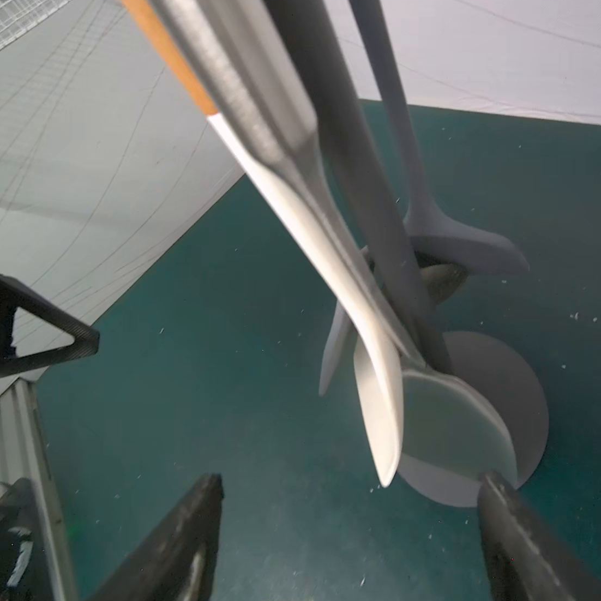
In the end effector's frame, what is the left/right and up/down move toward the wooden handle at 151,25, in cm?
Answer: left: 4.2 and up: 9.9
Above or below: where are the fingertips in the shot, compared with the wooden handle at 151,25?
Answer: below
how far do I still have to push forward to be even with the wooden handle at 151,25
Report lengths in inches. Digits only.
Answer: 1.2
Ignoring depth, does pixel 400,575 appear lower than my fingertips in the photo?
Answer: yes
